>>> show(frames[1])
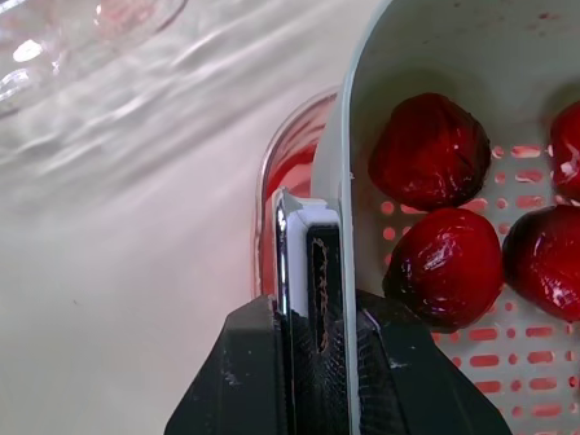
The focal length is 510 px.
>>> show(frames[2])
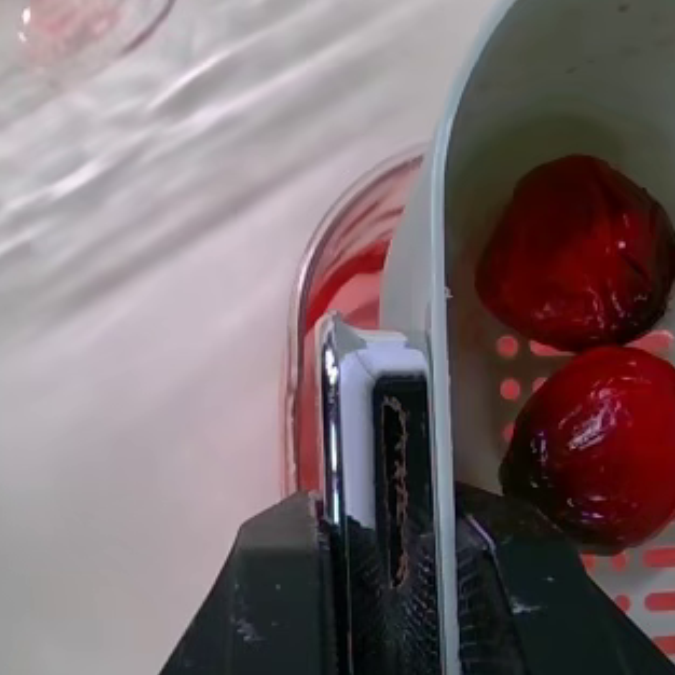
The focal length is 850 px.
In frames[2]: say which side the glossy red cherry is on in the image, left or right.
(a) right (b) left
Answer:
a
